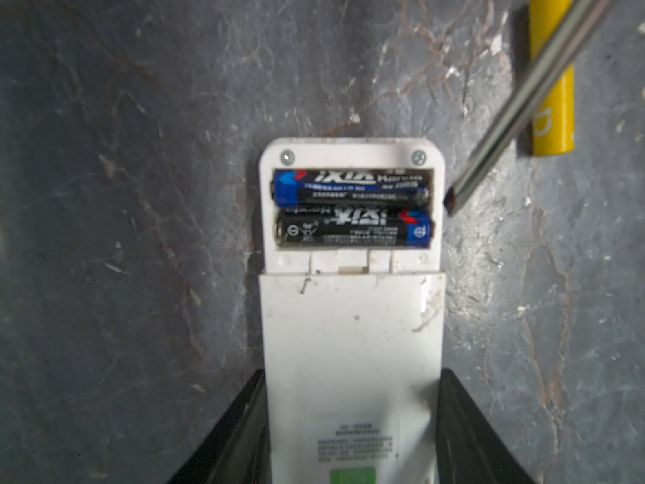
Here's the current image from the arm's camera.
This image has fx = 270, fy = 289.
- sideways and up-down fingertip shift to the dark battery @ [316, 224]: Left by 1 centimetre; up by 5 centimetres
